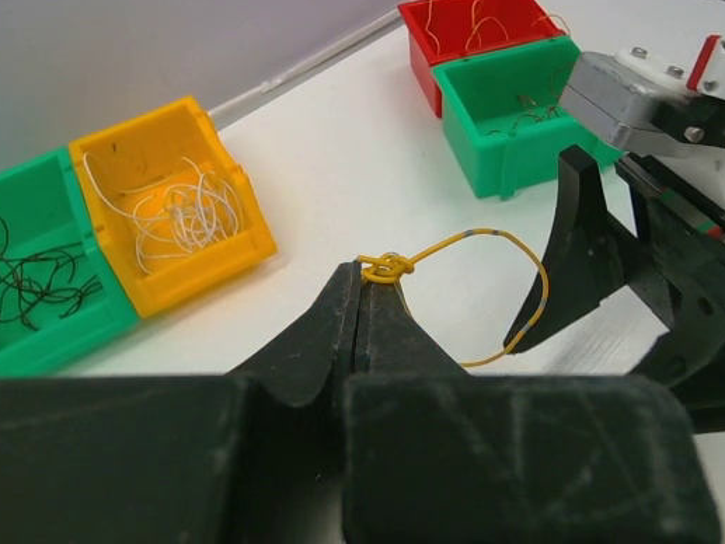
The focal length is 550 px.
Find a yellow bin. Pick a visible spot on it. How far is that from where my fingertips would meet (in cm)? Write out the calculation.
Where the fingertips would meet: at (365, 275), depth ≈ 14.9 cm
Yellow bin: at (163, 154), depth ≈ 53.5 cm
Ahead = object depth - fingertip depth = 53.5 - 14.9 = 38.6 cm
Right of the fingertips ≈ -21.3 cm
Down from the fingertips ≈ -7.5 cm
Distance = √(ahead² + right² + down²) = √(38.6² + (-21.3)² + (-7.5)²) = 44.7 cm
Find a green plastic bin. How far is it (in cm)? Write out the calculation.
Location: (490, 110)
Edge pixels: (503, 50), (545, 181)
Span in the image = √((545 - 503)² + (181 - 50)²) = 138 px
Actual span ≈ 13.2 cm
Distance from the camera = focal length × actual span / span in the image = 550 × 13.2 / 138 = 52.6 cm
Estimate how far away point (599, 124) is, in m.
0.195
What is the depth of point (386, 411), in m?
0.033
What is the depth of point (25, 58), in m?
0.484
